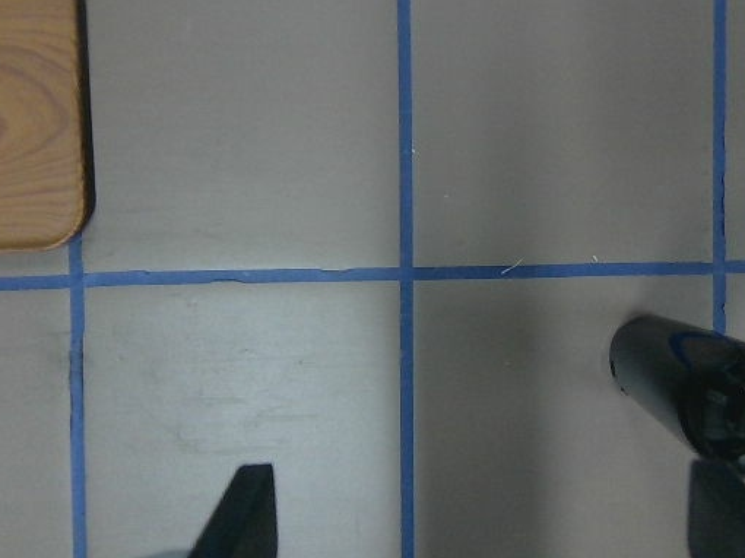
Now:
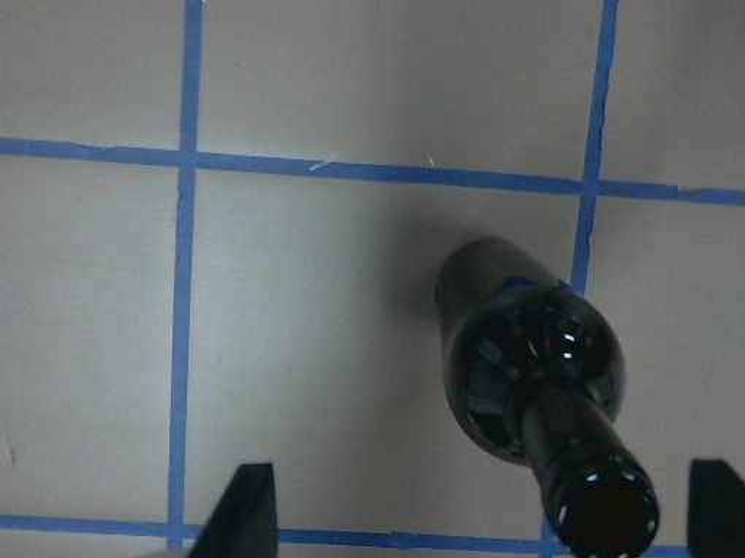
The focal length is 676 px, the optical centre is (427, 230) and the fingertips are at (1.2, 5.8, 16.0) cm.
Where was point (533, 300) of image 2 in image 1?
[733, 355]
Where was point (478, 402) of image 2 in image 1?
[713, 432]
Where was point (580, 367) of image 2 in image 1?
out of view
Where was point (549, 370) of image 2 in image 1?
out of view
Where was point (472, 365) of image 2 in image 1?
[703, 408]
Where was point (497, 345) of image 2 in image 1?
[721, 392]
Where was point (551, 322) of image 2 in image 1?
out of view
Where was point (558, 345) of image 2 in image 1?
out of view
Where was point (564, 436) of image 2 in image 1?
out of view
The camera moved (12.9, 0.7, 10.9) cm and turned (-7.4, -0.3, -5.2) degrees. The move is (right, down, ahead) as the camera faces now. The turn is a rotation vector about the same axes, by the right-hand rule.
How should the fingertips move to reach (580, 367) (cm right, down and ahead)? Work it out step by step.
Match in image 1: out of view, so can't triangulate
Estimated depth ≈ 24.7 cm
Right of the camera = (x − centre x) × depth ÷ focal length = (580 − 427) × 24.7 ÷ 676 = 5.6 cm
Down from the camera = (y − centre y) × depth ÷ focal length = (367 − 230) × 24.7 ÷ 676 = 5.0 cm
From the fingertips = (right, down, depth) − fingertips = (5.6, 5.0, 24.7) − (1.2, 5.8, 16.0) = (4.4, -0.8, 8.7) cm
Between the fingers? no
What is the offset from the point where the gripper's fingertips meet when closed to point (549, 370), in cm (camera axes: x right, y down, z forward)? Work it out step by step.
Match in image 1: out of view, so can't triangulate
Estimated depth ≈ 24.1 cm
Right of the camera = (x − centre x) × depth ÷ focal length = (549 − 427) × 24.1 ÷ 676 = 4.3 cm
Down from the camera = (y − centre y) × depth ÷ focal length = (370 − 230) × 24.1 ÷ 676 = 5.0 cm
From the fingertips = (right, down, depth) − fingertips = (4.3, 5.0, 24.1) − (1.2, 5.8, 16.0) = (3.1, -0.8, 8.1) cm
Between the fingers? no
